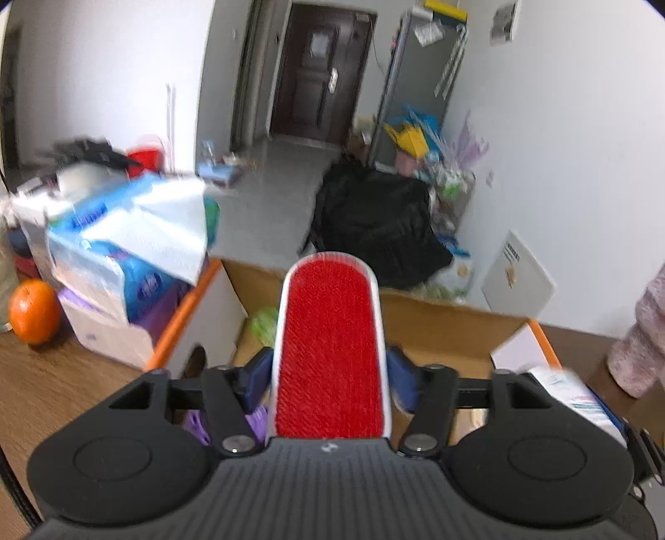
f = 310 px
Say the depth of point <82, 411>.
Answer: 17.9cm
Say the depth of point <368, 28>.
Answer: 321.9cm
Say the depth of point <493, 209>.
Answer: 142.9cm
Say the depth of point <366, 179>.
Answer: 130.5cm
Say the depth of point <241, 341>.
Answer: 28.5cm
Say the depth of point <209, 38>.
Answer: 174.4cm
